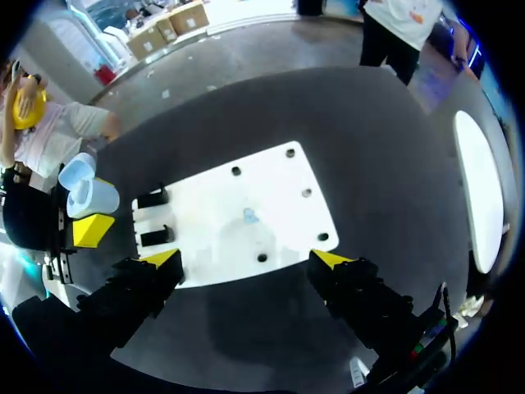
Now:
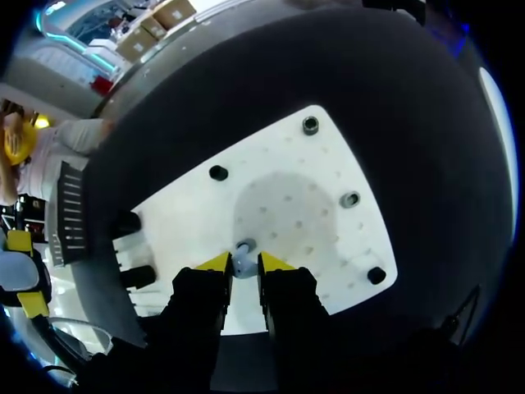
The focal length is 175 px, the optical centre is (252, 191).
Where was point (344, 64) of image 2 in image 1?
[319, 116]
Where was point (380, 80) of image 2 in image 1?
[340, 128]
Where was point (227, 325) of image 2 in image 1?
[227, 271]
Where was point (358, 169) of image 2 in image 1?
[314, 178]
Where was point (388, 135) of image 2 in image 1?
[336, 162]
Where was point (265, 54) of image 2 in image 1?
[271, 101]
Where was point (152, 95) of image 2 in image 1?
[182, 108]
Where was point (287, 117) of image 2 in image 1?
[278, 146]
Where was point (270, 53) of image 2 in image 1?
[274, 101]
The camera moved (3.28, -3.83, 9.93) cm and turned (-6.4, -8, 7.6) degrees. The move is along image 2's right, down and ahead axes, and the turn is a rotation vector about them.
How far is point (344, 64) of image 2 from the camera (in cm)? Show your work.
In image 1: (319, 116)
Lens distortion: too large to triangulate
Estimated depth ≈ 12.3 cm
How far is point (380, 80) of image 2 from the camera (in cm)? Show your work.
In image 1: (340, 128)
Lens distortion: too large to triangulate
Estimated depth ≈ 10.9 cm
